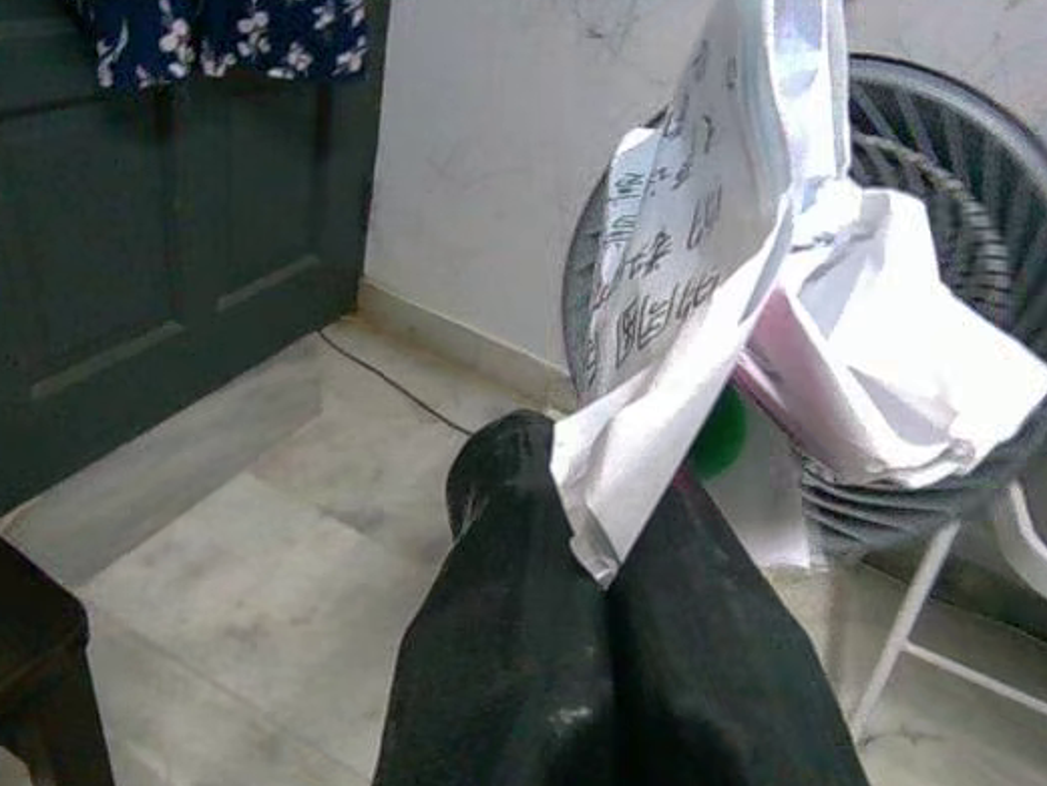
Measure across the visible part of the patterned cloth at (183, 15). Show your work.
Actual size ≈ 34.5 cm
Edge pixels: (77, 15), (364, 15)
Size in pixels = 364 − 77 = 287 px
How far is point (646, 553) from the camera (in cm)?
6.5
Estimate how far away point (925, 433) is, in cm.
8.3
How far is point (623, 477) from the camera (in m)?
0.064
